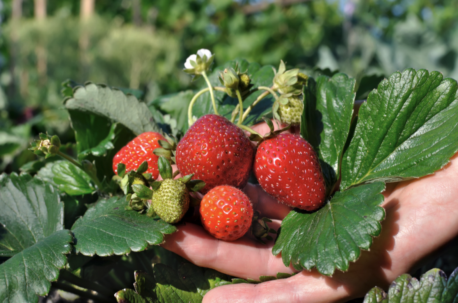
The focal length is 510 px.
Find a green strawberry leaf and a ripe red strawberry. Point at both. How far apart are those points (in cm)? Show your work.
Green strawberry leaf: at (332, 230), depth ≈ 21.2 cm
Ripe red strawberry: at (215, 153), depth ≈ 22.8 cm
Difference in the image plane ≈ 5.9 cm
Depth difference = 22.8 − 21.2 = 1.6 cm
Total distance = √(difference in the image plane² + depth difference²) = √(5.9² + 1.6²) = 6.1 cm
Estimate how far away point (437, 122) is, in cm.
23.2
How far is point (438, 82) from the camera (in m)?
0.231
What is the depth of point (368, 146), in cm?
24.4
